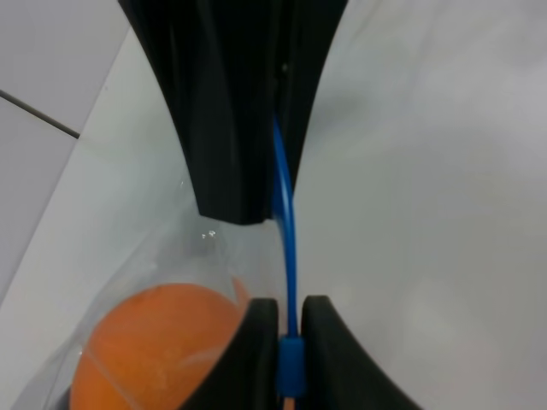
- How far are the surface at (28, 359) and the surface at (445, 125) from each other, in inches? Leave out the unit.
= 13.7
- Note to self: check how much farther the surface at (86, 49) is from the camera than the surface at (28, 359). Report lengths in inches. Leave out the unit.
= 3.1
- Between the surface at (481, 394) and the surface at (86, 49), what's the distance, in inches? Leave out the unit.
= 17.2
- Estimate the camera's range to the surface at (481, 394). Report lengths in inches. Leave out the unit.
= 8.3
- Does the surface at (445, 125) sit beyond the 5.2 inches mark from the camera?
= yes
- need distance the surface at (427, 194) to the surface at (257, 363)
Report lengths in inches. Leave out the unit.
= 7.5
